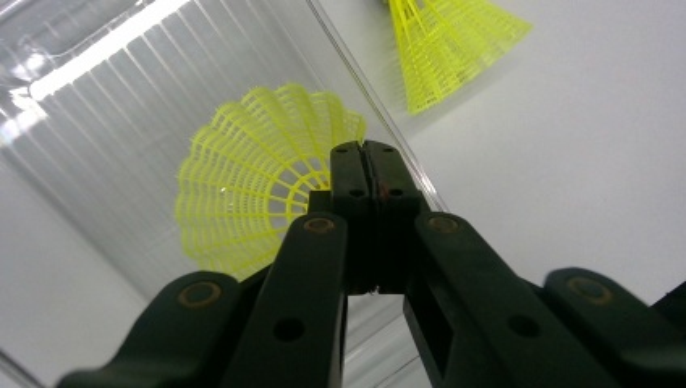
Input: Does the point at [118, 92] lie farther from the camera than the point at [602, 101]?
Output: No
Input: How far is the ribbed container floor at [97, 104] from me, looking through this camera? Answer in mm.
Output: Roughly 171 mm
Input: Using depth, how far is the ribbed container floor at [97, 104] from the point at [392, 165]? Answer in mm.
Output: Roughly 154 mm
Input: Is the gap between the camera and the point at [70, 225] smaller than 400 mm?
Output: Yes
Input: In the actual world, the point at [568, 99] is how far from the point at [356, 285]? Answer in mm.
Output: Roughly 203 mm
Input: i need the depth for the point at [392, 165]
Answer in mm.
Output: Roughly 105 mm
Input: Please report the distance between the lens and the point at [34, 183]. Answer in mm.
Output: Roughly 173 mm
